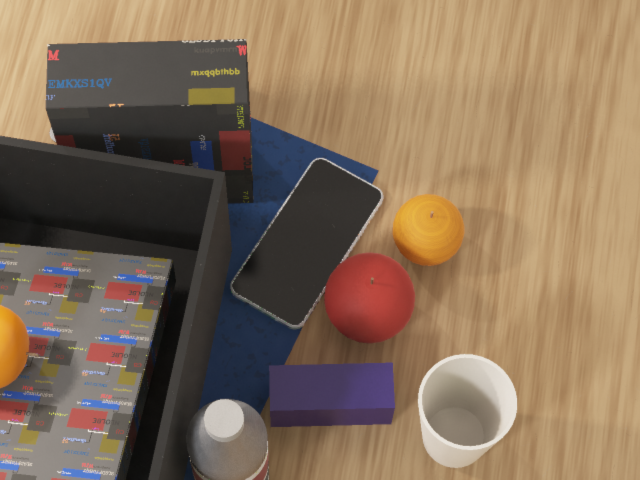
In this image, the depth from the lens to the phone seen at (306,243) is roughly 4.6 feet.
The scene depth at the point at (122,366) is 4.1 feet.
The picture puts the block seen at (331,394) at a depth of 4.3 feet.
